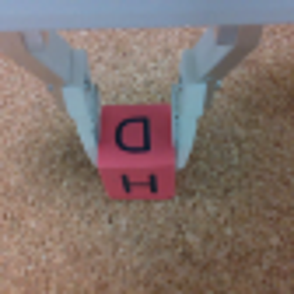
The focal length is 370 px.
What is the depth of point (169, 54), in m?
0.244
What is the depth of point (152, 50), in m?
0.246
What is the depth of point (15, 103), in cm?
23.2
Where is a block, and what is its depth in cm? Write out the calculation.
Position in the image: (138, 155)
Edges: (99, 152), (173, 152)
Span in the image = 173 - 99 = 74 px
Real span ≈ 3.3 cm
Distance = focal length * real span / span in the image = 370 * 3.3 / 74 = 16.5 cm
